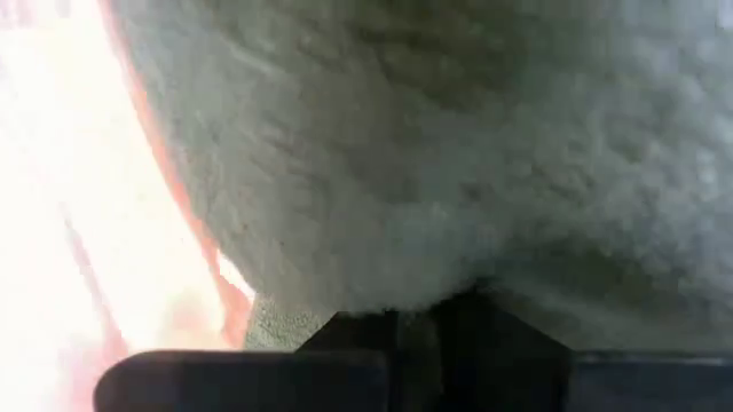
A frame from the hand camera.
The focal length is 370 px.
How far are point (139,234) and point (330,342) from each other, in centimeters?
19.5 centimeters
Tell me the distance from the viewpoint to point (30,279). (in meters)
0.181 meters
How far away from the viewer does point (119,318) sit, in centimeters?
19.2 centimeters
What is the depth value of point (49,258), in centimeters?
18.7 centimeters
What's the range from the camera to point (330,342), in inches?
2.4 inches
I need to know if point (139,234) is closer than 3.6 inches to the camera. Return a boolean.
false
